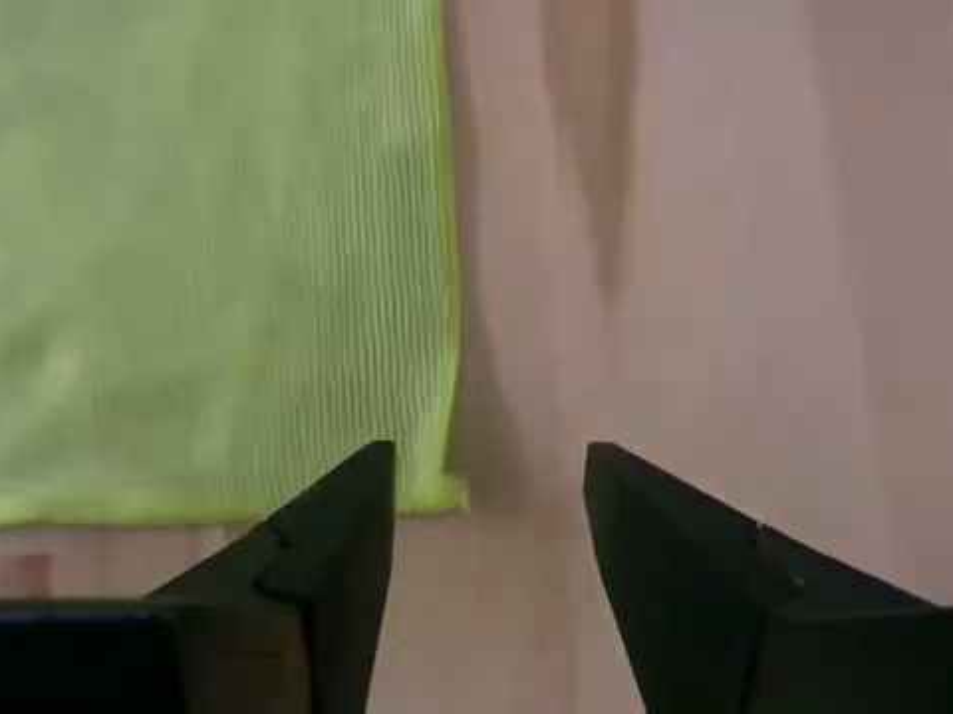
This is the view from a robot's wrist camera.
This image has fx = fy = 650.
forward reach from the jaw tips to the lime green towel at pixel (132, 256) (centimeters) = 8
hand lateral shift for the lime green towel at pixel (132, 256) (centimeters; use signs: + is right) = -10
